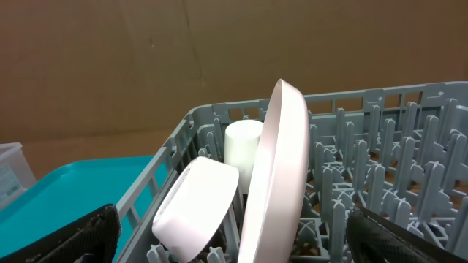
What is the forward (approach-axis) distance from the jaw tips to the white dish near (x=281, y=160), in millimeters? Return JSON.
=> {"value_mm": 37}
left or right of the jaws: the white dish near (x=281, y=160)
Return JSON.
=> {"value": "right"}
